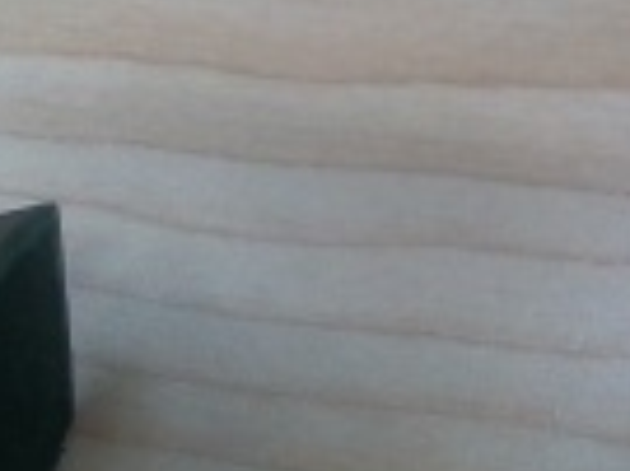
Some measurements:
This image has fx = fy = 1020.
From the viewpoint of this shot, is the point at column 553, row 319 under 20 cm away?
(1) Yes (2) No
(1)
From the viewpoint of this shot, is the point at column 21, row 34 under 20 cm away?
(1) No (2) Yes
(2)
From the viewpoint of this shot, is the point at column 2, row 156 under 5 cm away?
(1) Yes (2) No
(2)
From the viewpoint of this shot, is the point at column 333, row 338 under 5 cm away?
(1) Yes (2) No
(2)
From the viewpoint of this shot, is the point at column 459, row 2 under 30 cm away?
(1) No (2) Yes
(2)
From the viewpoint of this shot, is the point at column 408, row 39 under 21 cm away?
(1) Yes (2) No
(1)
